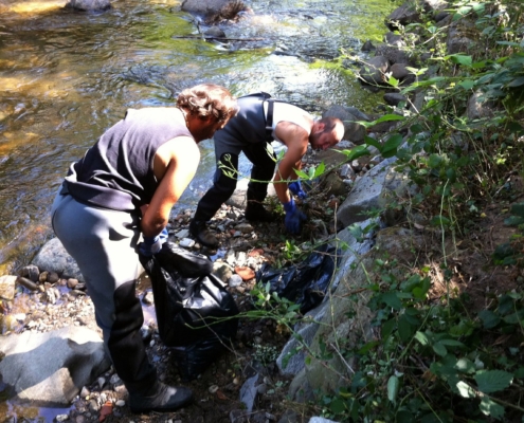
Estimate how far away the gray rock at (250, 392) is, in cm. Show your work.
Edge pixels: (258, 373), (247, 410)
Real size ≈ 20.7 cm
Size in the image = √((258 - 247)² + (410 - 373)²) = 39 px
Focal length ≈ 480 px
Depth = focal length × real size / size in the image = 480 × 20.7 / 39 = 254.8 cm
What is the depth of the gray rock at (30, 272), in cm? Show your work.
Edge pixels: (19, 273), (39, 273)
Real size ≈ 15.6 cm
Size in the image = 39 - 19 = 20 px
Depth = focal length × real size / size in the image = 480 × 15.6 / 20 = 374.4 cm
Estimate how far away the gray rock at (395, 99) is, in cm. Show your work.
Edge pixels: (383, 98), (405, 99)
Real size ≈ 28.5 cm
Size in the image = √((405 - 383)² + (99 - 98)²) = 22 px
Depth = focal length × real size / size in the image = 480 × 28.5 / 22 = 621.8 cm
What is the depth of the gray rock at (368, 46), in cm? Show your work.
Edge pixels: (361, 48), (375, 47)
Real size ≈ 23.8 cm
Size in the image = √((375 - 361)² + (48 - 47)²) = 14 px
Depth = focal length × real size / size in the image = 480 × 23.8 / 14 = 816.0 cm
